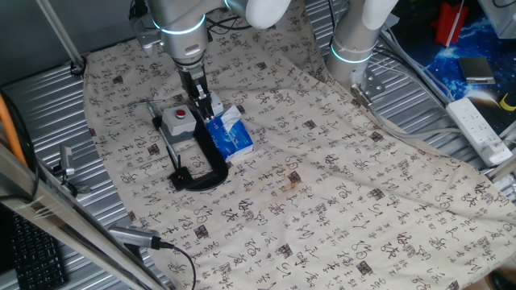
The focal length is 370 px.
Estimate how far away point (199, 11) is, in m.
0.690
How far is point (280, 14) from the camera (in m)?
0.675
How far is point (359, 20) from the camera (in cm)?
96.5
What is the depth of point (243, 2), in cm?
63.9
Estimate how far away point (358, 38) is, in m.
1.015
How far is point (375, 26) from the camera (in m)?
0.981
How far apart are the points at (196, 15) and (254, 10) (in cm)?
12.2
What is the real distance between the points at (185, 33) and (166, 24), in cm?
4.2
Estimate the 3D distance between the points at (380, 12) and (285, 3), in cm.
38.1
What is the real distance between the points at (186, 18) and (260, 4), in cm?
14.3
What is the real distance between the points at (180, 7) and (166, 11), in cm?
2.6
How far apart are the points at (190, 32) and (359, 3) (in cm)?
45.4
